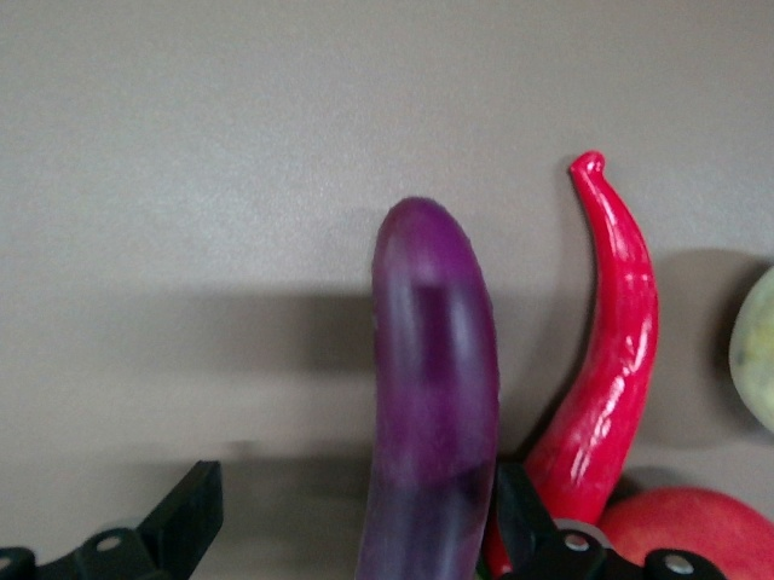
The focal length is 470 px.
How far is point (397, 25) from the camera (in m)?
0.168
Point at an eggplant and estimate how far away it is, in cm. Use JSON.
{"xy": [433, 332], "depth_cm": 13.8}
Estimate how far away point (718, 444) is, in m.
0.196
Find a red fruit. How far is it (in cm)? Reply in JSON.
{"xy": [705, 522], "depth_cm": 15.4}
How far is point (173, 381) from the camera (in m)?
0.168
